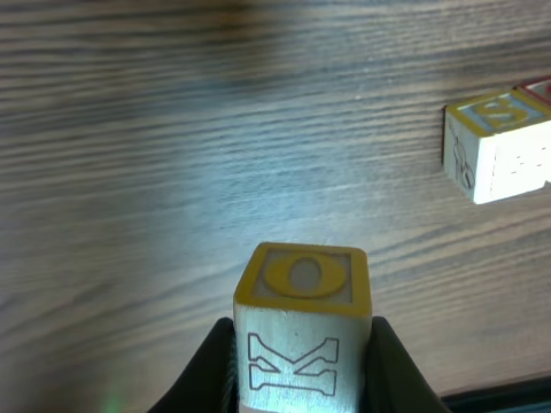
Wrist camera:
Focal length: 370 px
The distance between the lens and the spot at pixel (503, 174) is fourteen centimetres.
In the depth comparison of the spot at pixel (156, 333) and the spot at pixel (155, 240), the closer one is the spot at pixel (155, 240).
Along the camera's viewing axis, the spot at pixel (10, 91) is thirteen centimetres out.
